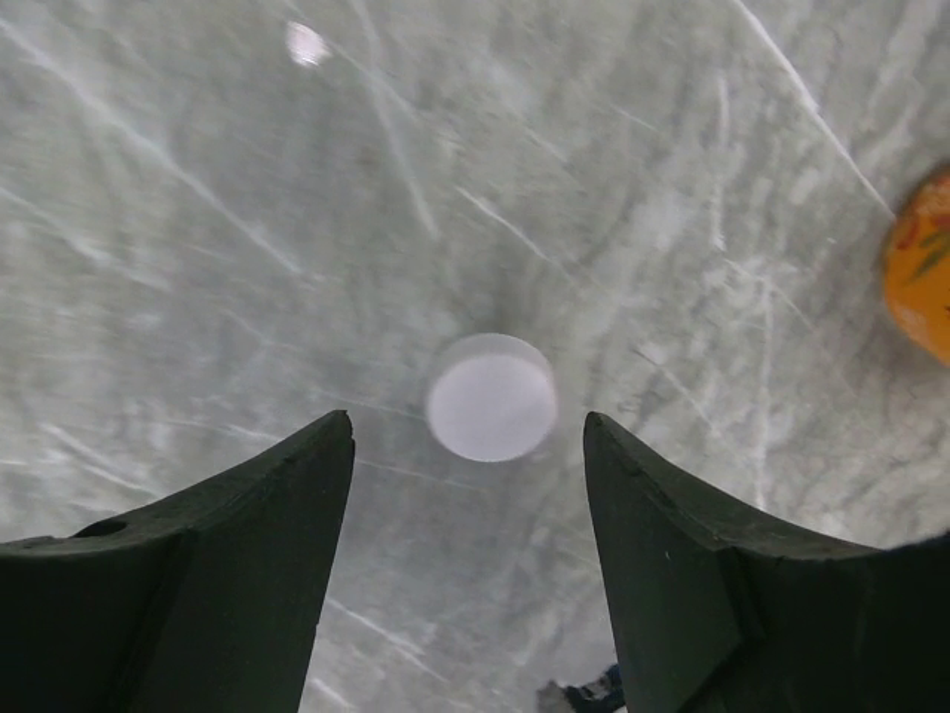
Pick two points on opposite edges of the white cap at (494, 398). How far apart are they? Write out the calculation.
Physical size ≈ 3.7 cm
Opposite edges: (428, 398), (555, 398)
Apparent size = 555 - 428 = 127 px
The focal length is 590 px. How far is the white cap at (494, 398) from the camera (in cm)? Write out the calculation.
Depth = focal length * physical size / apparent size = 590 * 3.7 / 127 = 17.2 cm
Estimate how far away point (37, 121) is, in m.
0.144
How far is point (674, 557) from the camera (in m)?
0.074
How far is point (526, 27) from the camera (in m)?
0.138
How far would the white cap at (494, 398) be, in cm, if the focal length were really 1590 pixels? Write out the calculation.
Depth = focal length * physical size / apparent size = 1590 * 3.7 / 127 = 46.3 cm
